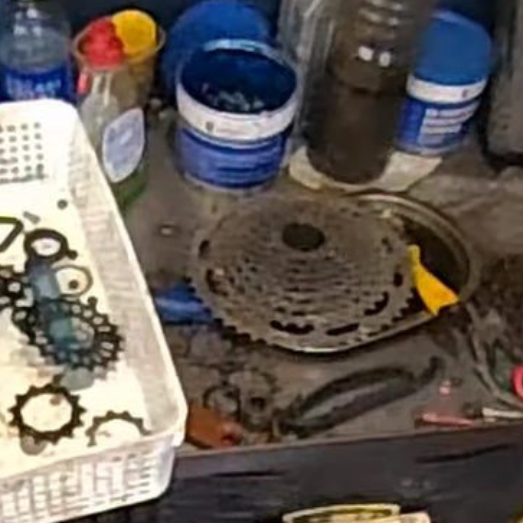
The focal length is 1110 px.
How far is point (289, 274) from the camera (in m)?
0.854
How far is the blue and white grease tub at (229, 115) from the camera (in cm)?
95.3
